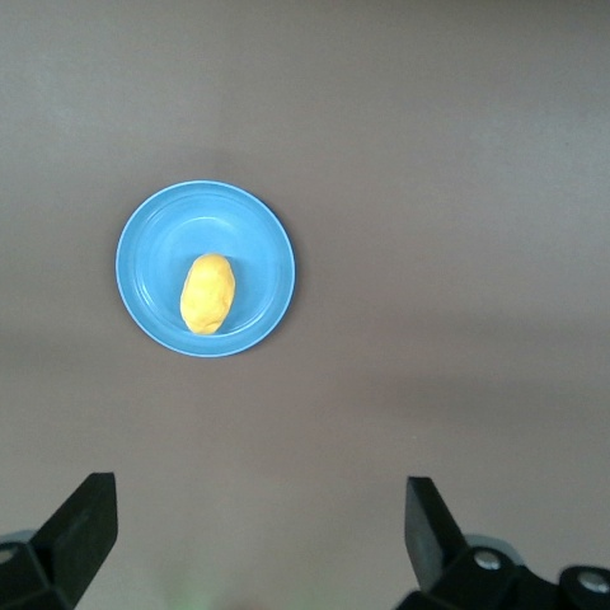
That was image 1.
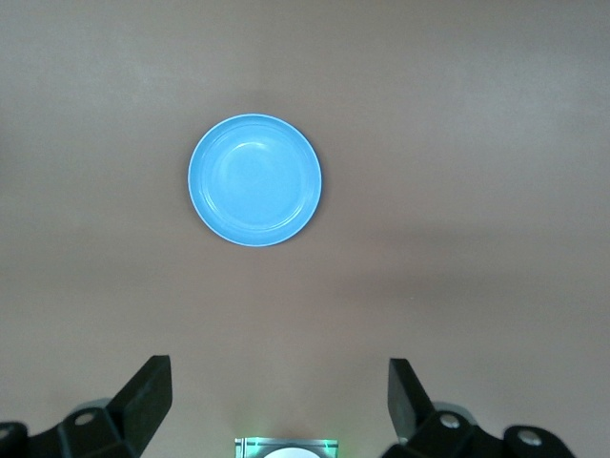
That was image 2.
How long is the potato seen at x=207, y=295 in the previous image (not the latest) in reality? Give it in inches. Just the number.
3.5
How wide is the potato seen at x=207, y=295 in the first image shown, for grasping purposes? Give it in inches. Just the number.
2.1
